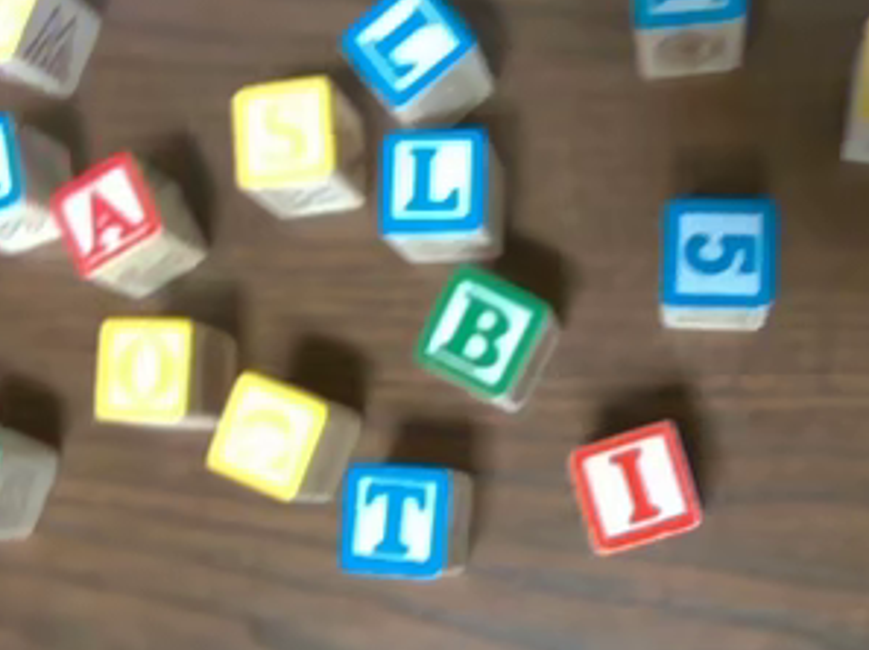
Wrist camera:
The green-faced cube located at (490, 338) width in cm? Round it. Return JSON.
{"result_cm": 3}
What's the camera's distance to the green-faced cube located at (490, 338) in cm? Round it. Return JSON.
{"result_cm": 27}
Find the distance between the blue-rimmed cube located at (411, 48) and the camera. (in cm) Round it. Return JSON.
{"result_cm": 27}
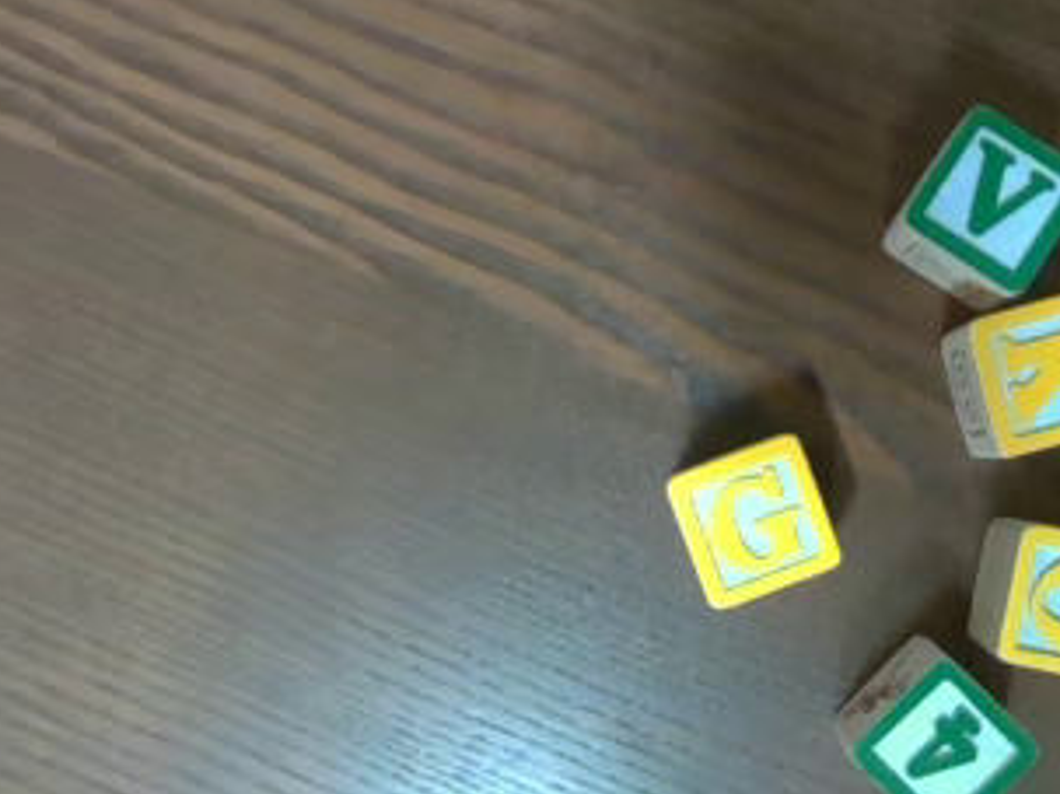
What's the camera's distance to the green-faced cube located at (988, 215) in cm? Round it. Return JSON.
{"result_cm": 24}
